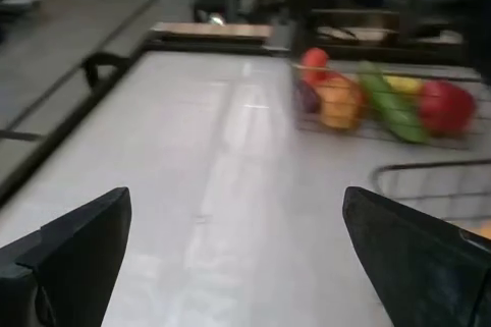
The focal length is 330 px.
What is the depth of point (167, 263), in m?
0.350
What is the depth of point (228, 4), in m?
2.019
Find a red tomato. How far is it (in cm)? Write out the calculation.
Position in the image: (446, 107)
Edge pixels: (447, 82), (447, 133)
Span in the image = 133 − 82 = 51 px
Actual span ≈ 7.0 cm
Depth = focal length × actual span / span in the image = 330 × 7.0 / 51 = 45.3 cm
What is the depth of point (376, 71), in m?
0.497
